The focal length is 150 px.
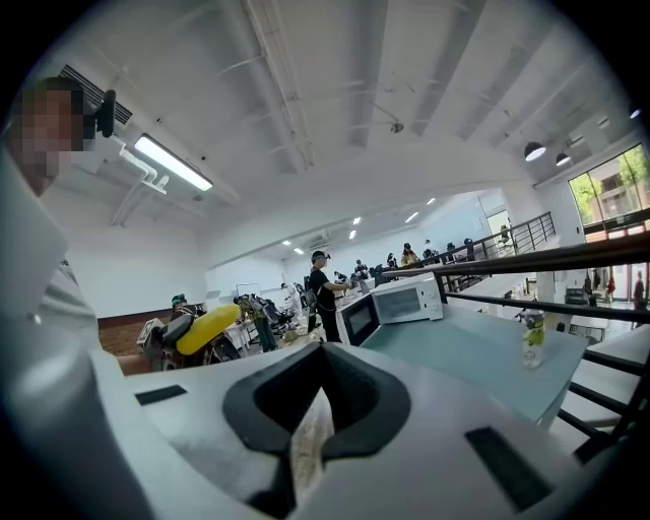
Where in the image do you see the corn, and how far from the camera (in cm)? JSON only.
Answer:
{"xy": [208, 328], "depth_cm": 23.8}

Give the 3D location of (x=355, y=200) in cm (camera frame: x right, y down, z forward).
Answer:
(56.2, -114.9, 265.1)

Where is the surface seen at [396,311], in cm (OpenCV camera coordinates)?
(46.7, 31.2, 92.7)

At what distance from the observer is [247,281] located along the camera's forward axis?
4235 mm

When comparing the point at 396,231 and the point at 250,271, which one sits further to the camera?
the point at 396,231

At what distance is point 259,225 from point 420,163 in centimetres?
362.1

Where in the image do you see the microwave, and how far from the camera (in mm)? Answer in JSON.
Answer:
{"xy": [397, 302], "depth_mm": 918}

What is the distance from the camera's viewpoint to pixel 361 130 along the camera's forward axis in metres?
2.31

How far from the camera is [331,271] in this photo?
5825 millimetres

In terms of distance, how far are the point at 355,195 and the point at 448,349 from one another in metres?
2.71

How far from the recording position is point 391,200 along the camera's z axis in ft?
8.61

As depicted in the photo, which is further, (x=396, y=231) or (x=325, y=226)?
(x=396, y=231)

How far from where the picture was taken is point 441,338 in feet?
1.87

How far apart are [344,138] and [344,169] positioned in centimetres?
59.9

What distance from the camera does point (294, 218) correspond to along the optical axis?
2698 millimetres

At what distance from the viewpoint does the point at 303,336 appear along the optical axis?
11.358 feet

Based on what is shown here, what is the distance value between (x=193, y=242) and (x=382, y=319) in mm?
3760

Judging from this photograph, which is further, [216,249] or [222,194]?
[216,249]

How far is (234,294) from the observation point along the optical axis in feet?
11.55
